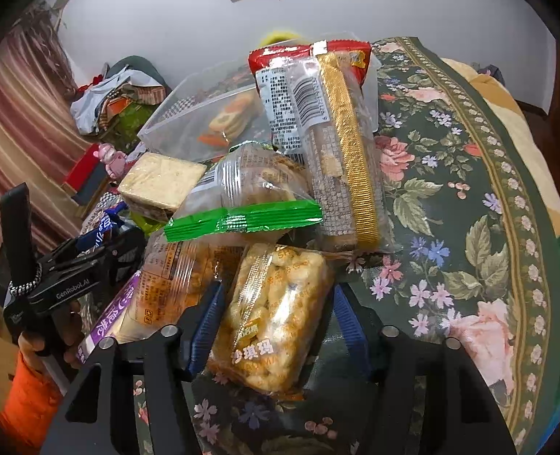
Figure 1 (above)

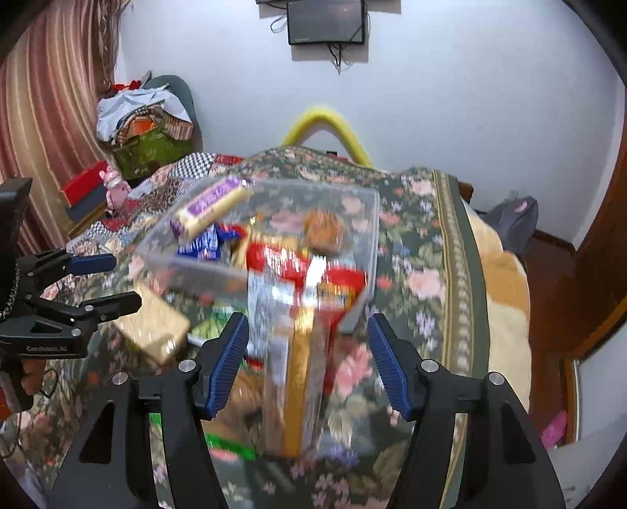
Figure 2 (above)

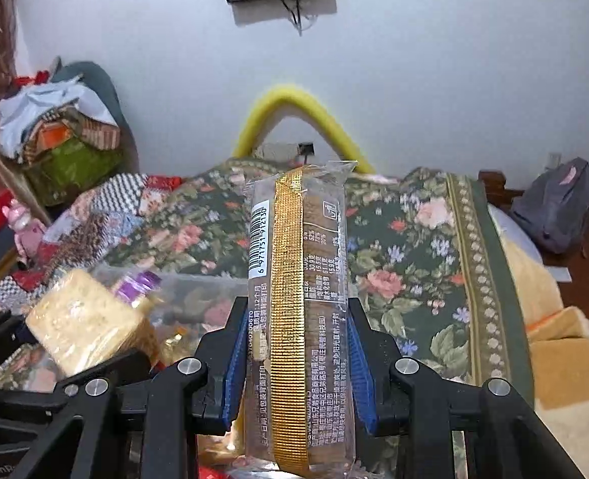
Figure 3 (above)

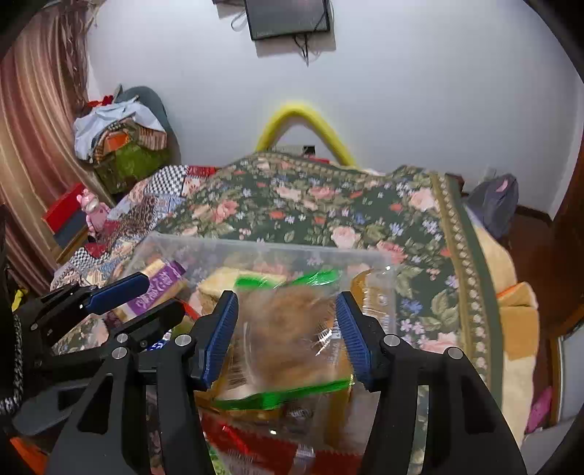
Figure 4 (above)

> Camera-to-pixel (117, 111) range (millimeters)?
993
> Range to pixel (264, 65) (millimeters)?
935
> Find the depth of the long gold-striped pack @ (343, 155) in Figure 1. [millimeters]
104
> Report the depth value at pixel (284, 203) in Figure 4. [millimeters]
393
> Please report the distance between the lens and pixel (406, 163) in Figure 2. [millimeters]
1265
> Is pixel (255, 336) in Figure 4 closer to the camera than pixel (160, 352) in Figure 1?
no
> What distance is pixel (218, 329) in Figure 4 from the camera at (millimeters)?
81
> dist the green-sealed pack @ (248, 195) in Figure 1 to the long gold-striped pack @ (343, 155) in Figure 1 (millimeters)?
50
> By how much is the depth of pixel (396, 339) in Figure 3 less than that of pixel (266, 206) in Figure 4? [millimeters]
87
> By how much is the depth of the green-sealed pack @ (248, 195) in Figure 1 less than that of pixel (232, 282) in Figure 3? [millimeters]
144
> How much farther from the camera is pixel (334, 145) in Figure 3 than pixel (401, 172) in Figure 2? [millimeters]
819
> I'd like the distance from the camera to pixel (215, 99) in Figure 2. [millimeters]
1259
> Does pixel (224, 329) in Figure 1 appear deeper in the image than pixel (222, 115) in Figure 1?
no
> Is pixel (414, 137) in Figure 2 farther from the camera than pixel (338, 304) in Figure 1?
yes
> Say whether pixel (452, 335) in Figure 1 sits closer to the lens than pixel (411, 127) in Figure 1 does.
yes
